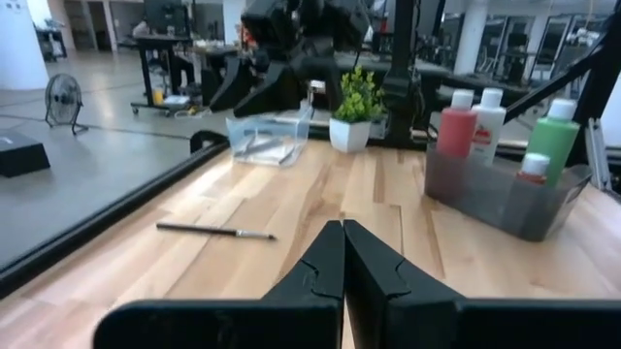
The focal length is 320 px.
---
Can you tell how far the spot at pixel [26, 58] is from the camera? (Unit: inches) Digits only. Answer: 167.4
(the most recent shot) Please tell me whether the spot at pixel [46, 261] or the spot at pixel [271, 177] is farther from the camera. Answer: spot at pixel [271, 177]
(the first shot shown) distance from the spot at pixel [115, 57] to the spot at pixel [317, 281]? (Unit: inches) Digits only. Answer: 275.2
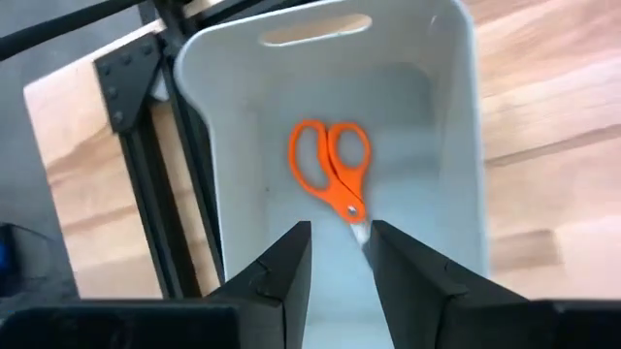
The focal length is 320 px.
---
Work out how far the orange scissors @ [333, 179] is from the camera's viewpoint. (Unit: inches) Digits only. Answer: 8.6
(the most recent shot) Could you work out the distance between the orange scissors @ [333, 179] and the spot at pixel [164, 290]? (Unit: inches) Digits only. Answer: 6.4
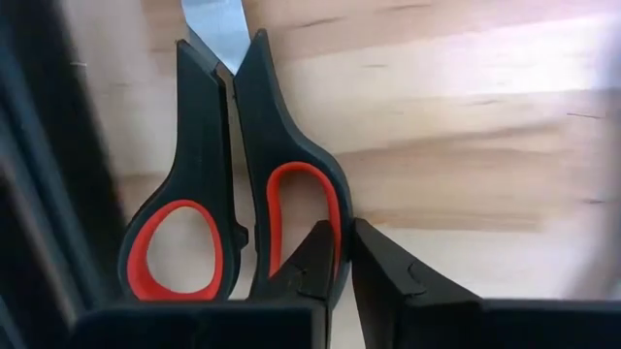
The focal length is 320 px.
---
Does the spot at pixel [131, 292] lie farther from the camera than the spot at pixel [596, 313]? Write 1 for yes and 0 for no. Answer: 1
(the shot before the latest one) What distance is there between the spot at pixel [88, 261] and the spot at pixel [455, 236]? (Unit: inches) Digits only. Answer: 12.7
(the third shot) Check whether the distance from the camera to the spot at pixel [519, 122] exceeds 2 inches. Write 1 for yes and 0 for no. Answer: 1
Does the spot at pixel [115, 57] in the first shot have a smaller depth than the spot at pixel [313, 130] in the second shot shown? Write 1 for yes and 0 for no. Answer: 0
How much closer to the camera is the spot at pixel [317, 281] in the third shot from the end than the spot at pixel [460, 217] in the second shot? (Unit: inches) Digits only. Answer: 5.3
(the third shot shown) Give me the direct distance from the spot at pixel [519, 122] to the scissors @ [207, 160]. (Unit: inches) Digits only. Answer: 3.7
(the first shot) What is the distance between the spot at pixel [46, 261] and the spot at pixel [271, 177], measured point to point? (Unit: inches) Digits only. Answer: 12.7
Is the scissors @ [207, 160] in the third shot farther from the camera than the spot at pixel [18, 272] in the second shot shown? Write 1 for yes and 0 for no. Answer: 0
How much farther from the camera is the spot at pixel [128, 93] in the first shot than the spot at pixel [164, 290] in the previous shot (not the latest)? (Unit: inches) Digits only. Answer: 184.3
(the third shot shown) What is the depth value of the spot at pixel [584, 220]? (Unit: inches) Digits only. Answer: 3.9
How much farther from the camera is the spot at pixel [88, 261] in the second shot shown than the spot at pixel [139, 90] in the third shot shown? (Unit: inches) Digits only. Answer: 7.3
